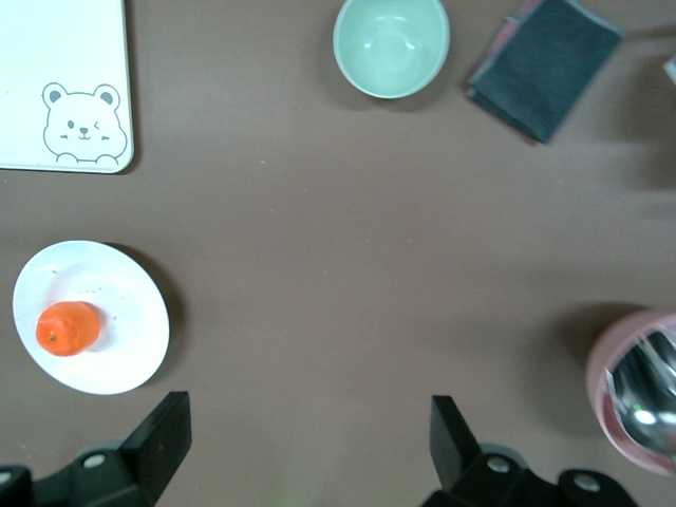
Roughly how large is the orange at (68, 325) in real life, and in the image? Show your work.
Real size ~ 7.3 cm
Edge pixels: (68, 301), (68, 355)
Size in the image = 355 - 301 = 54 px
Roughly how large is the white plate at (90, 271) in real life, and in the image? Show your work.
Real size ~ 22.6 cm
Edge pixels: (31, 258), (149, 376)
Size in the image = sqrt((149 - 31)**2 + (376 - 258)**2) = 167 px
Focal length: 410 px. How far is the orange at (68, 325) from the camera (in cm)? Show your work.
Depth = focal length * real size / size in the image = 410 * 7.3 / 54 = 55.4 cm
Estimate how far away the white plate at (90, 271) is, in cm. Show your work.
Depth = focal length * real size / size in the image = 410 * 22.6 / 167 = 55.5 cm
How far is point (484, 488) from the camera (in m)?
0.10
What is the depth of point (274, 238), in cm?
54.9
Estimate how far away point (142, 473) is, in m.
0.11
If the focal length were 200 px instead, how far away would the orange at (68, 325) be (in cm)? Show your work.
Depth = focal length * real size / size in the image = 200 * 7.3 / 54 = 27.0 cm
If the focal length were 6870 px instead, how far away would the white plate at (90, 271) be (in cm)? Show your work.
Depth = focal length * real size / size in the image = 6870 * 22.6 / 167 = 929.7 cm
